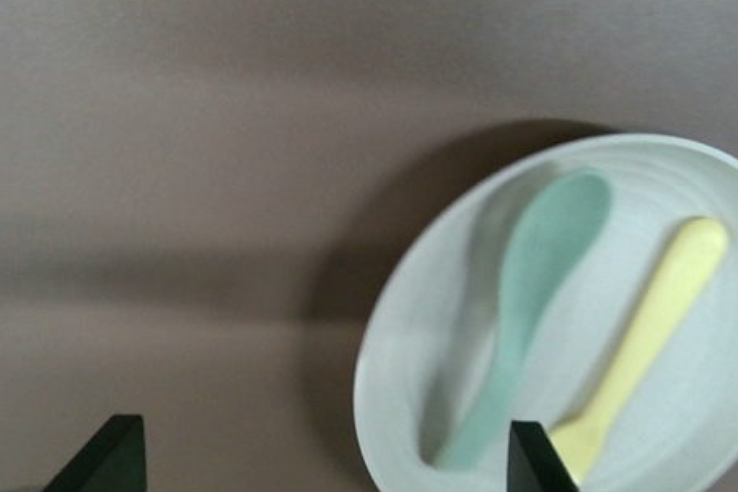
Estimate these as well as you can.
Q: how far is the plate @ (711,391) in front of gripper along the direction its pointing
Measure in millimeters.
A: 133
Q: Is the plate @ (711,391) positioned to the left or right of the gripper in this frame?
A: right
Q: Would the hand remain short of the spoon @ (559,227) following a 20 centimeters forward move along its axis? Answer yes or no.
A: No
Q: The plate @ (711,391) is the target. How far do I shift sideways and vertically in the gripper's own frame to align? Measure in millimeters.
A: right 175, down 32
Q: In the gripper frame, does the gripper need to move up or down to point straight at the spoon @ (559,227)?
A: up
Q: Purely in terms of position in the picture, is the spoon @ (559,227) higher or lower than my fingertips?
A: Higher
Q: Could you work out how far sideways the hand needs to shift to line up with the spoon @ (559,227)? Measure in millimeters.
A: right 83
